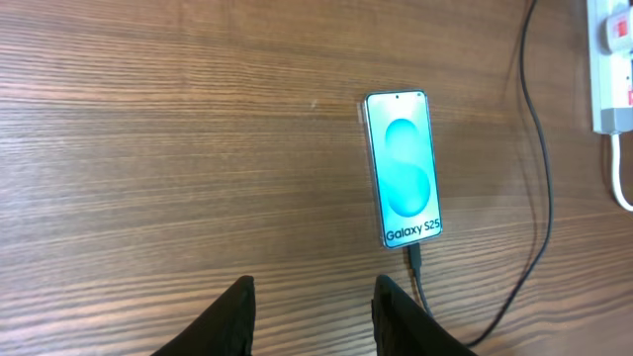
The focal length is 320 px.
The distance separating the phone seen at x=397, y=109 from the fingertips is 242 millimeters.
